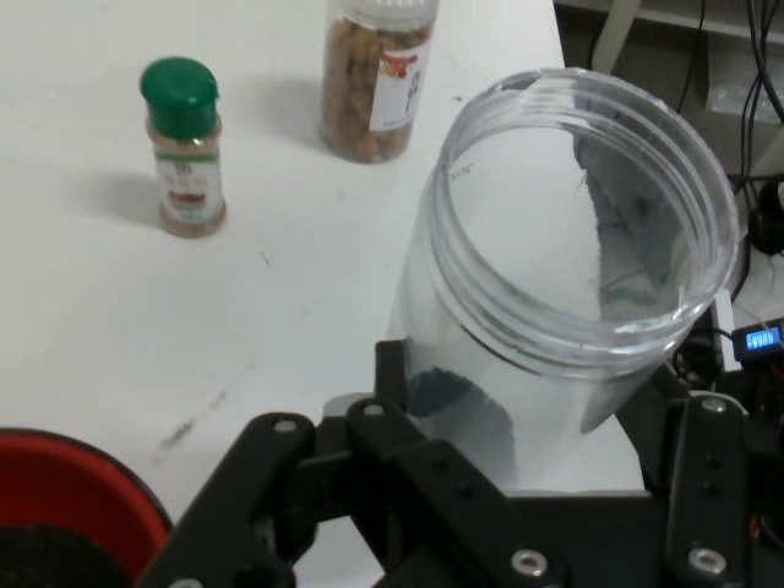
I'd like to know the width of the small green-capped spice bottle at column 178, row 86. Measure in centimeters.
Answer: 3.2
